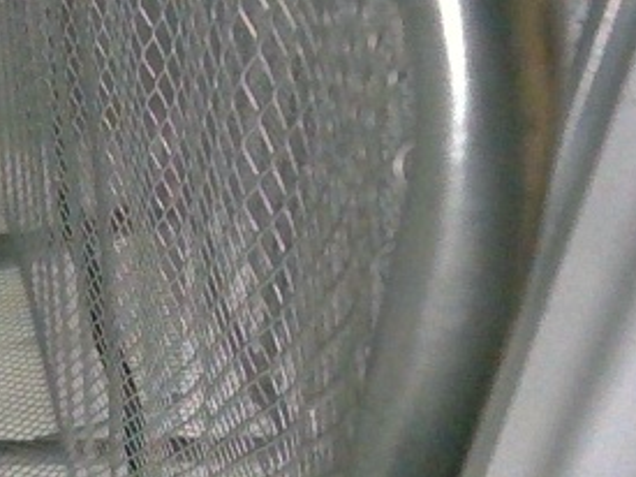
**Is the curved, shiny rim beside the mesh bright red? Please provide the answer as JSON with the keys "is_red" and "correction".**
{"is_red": false, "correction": "The curved, shiny rim is silver-grey, not bright red."}

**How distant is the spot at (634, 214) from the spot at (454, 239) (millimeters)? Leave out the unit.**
98

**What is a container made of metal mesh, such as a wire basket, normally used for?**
Holding or storing items

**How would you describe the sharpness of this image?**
The image is rather soft and grainy, with fine details appearing blurred.

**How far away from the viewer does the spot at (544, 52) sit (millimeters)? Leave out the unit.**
74

